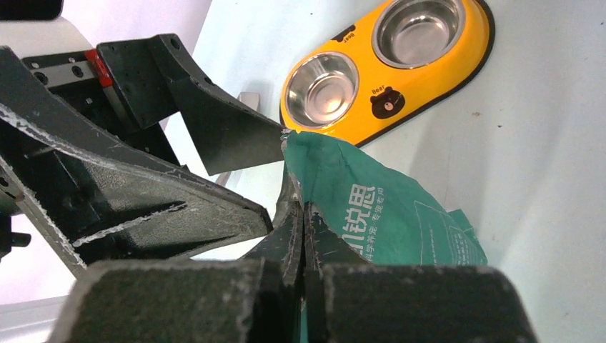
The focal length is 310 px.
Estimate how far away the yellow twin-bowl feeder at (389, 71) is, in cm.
52.3
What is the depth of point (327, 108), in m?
0.55
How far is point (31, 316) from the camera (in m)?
0.40
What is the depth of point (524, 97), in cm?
41.3
